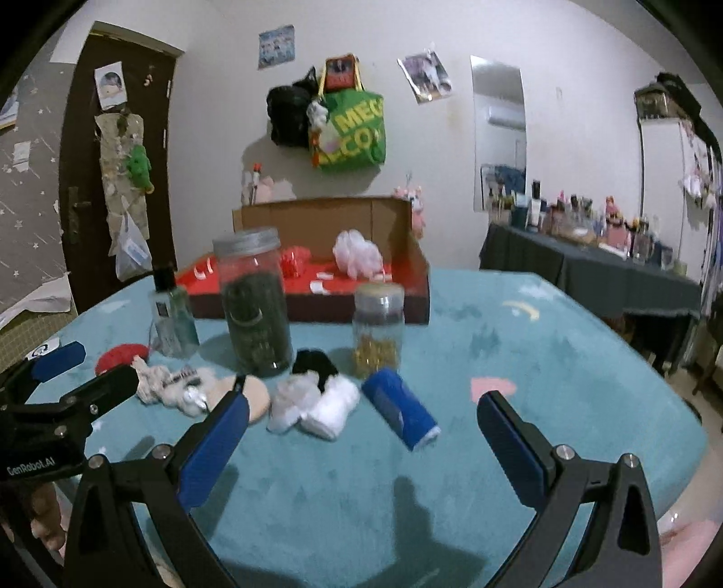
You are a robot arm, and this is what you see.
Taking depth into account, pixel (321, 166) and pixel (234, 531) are 49.5 inches apart.
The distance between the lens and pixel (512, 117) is 39.3 inches.
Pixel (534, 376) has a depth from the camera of 9.1 inches.
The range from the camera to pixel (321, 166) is 43.1 inches.
